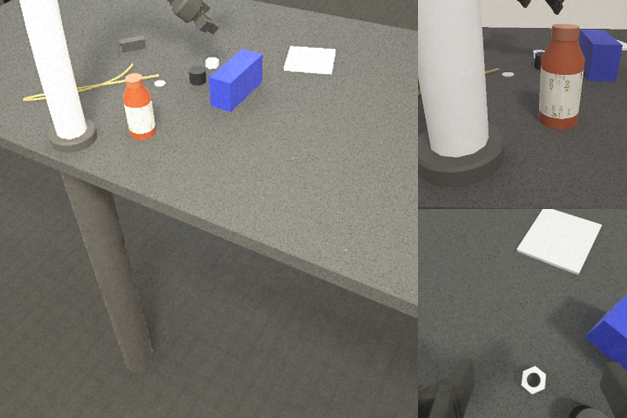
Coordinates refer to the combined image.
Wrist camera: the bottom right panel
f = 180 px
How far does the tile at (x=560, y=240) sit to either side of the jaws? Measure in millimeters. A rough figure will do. 46 millimetres to the right
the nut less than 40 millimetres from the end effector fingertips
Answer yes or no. no
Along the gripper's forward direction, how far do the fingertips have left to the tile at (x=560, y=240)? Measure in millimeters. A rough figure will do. 217 millimetres
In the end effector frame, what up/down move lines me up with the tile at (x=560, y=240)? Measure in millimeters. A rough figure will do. 75 millimetres up
